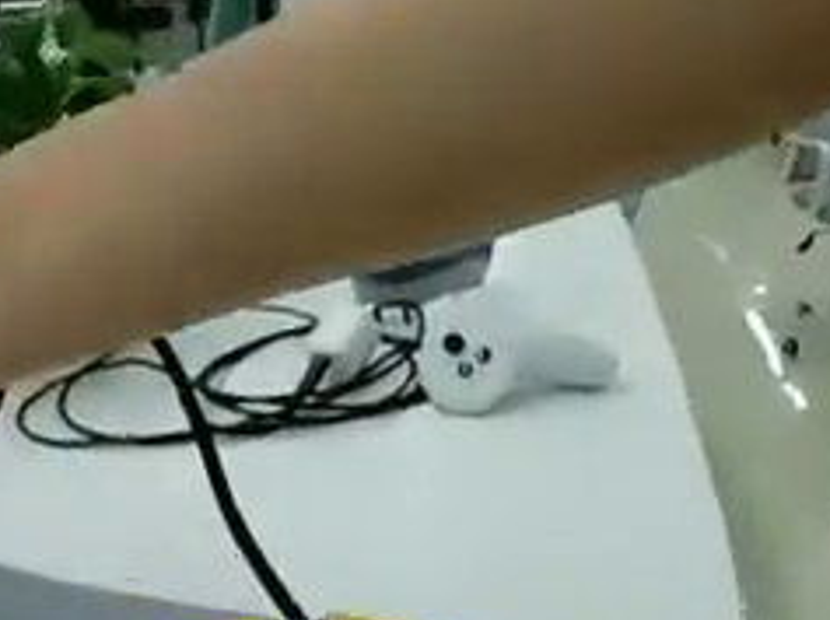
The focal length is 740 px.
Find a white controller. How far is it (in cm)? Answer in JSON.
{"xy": [485, 359], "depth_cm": 47.4}
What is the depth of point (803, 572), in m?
1.303
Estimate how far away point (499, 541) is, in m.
0.345
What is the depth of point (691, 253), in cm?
331.8
